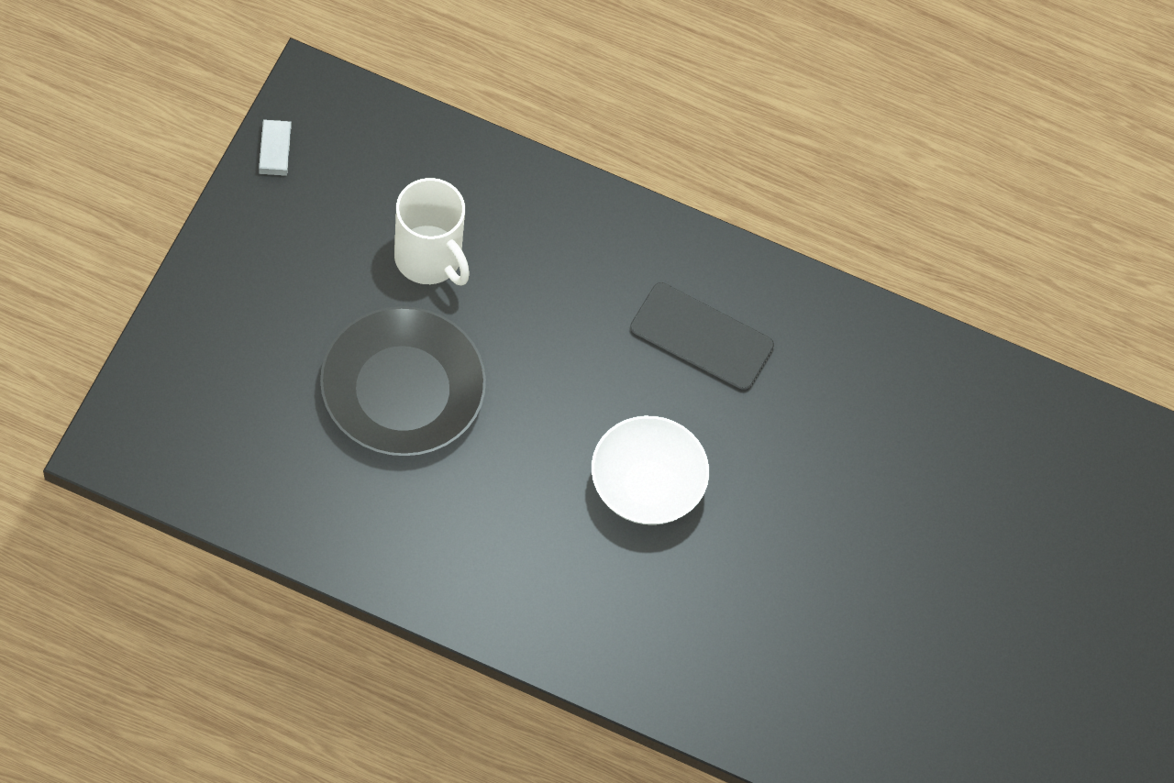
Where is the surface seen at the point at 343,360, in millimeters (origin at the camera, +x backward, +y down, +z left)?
(-3827, -35, 279)

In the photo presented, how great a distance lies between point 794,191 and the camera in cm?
480.3

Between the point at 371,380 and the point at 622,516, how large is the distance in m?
0.336

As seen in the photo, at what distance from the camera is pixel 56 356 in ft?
15.118

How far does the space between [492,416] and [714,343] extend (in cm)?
27.4

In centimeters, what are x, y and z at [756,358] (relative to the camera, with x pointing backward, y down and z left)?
(-387.3, -3.9, -19.6)

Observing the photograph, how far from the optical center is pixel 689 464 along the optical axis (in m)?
3.799

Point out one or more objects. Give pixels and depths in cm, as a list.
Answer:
- bowl (649, 469): 380.8 cm
- plate (403, 380): 383.3 cm

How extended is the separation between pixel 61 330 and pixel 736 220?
96.5 cm

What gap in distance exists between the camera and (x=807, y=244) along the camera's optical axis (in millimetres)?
4768

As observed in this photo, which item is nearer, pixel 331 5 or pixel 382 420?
pixel 382 420

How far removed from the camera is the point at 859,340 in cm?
390.2

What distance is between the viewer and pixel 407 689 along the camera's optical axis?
14.563ft

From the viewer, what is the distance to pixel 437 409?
12.535 feet

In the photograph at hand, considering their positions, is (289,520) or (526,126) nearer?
(289,520)

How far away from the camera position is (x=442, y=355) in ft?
12.620

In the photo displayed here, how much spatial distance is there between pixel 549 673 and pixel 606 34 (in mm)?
1458
